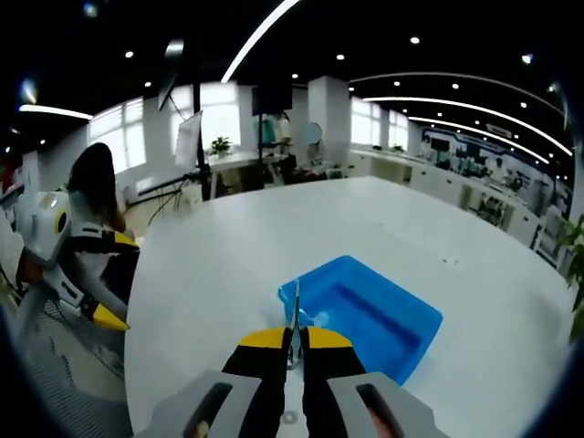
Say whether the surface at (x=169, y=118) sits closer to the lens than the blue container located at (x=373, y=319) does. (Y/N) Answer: N
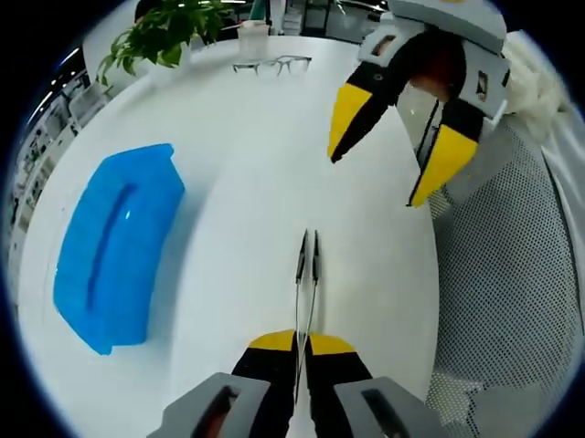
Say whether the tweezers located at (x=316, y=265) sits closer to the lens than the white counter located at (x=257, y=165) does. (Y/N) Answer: Y
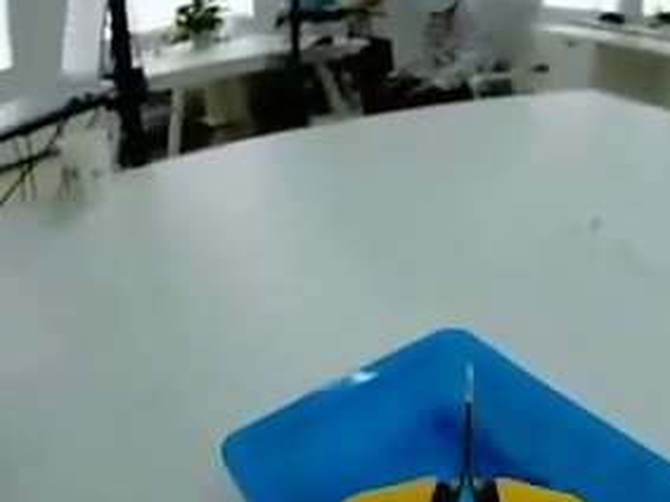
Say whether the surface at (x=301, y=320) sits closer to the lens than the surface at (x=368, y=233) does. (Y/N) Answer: Y
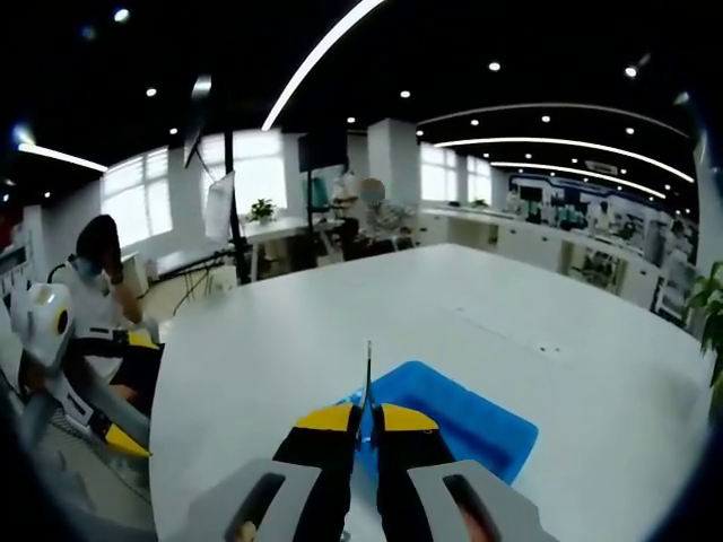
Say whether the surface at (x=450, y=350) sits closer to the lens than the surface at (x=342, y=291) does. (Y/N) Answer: Y
